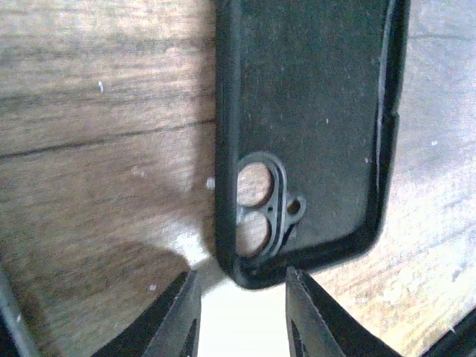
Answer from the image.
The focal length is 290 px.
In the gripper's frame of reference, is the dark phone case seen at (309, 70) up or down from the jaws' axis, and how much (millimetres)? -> Up: 64 millimetres.
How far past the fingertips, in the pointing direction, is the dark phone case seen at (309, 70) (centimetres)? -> Approx. 3.6 centimetres.
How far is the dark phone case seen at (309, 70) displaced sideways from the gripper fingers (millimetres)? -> Right: 23 millimetres.
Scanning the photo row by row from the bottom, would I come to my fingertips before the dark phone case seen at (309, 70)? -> Yes.
